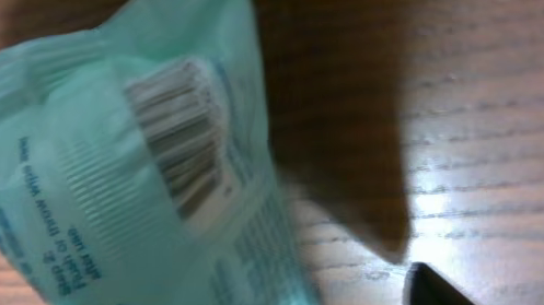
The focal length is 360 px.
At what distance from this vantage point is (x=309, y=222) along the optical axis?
10.0cm

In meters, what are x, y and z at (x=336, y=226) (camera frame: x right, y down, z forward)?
(0.018, 0.021, 0.101)

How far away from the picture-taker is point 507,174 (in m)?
0.091

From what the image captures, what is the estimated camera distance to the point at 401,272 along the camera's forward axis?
10.8 centimetres

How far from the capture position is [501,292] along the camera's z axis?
0.358 ft

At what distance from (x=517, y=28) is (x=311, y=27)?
41 millimetres

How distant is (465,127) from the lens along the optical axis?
0.281 ft

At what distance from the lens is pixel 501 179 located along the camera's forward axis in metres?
0.092

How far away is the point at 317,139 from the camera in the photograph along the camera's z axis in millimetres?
88

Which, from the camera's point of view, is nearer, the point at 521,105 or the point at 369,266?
the point at 521,105

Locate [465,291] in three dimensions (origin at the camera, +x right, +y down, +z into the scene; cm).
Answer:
(5.8, 4.2, 11.0)

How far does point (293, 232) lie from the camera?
0.102 metres

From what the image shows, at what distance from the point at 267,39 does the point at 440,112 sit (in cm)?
4.3

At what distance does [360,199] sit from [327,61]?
0.124ft

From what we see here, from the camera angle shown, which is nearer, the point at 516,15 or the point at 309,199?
the point at 516,15

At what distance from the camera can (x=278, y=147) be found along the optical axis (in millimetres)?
90

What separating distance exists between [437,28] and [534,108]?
0.097ft

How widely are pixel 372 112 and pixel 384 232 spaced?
0.119 feet

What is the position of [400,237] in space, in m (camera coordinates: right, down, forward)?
(0.035, 0.024, 0.101)
